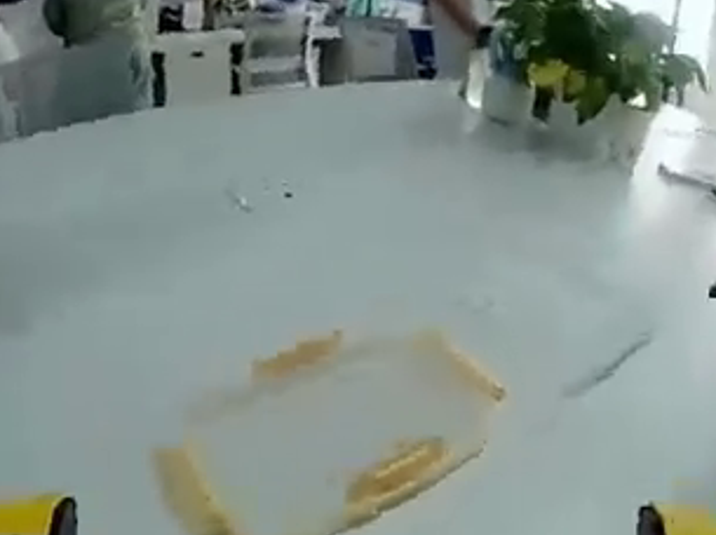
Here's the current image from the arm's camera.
Say how much deeper the spot at pixel (660, 137) sits than the spot at pixel (139, 411).
Answer:
29.9 inches.
The spot at pixel (242, 336) — depth?
Answer:
13.9 inches.
Depth estimate for the spot at pixel (421, 484), please.
Answer:
9.5 inches.
In the actual world, the spot at pixel (139, 411) is how far from the spot at pixel (505, 233)?
Answer:
15.7 inches.
Compute the depth of the spot at pixel (228, 362) in camera coordinates.
Answer:
12.9 inches.
Camera-to-spot at pixel (505, 233) range?
Answer:
20.3 inches.
Is the spot at pixel (395, 26) at less than 200 inches from the camera?
Answer:
Yes.
